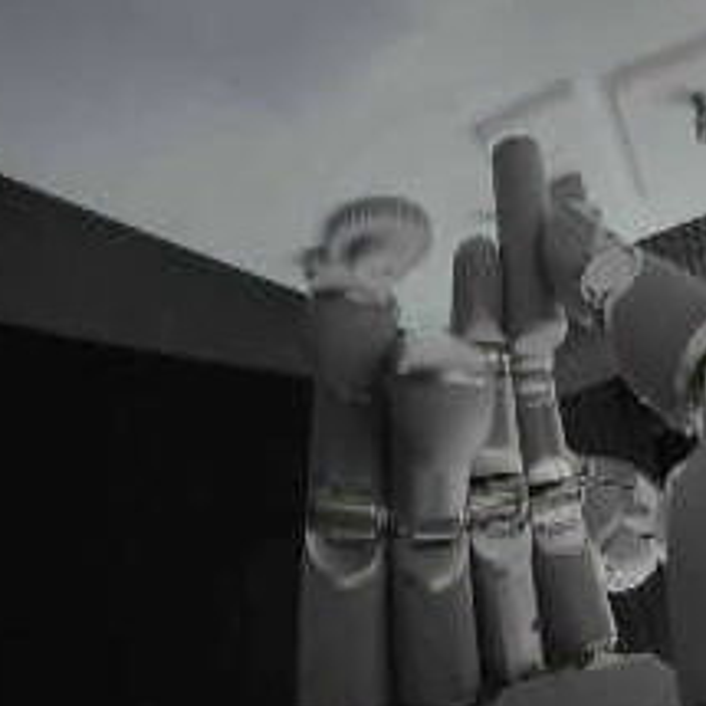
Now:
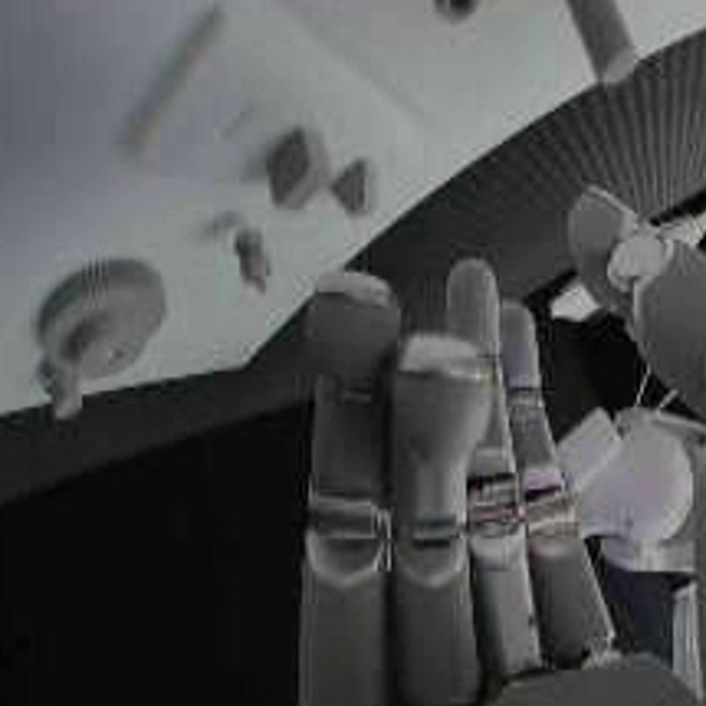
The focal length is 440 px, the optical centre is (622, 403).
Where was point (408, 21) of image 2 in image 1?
[657, 124]
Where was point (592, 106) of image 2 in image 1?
out of view
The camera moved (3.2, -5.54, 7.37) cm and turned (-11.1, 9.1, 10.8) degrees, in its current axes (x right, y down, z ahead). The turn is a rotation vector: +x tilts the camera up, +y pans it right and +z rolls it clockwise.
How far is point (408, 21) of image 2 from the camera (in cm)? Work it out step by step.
Match in image 1: (657, 124)
Lens distortion: too large to triangulate
Depth by eye: about 11.8 cm
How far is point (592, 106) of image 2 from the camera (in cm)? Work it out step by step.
Match in image 1: out of view, so can't triangulate
Depth by eye: about 25.7 cm
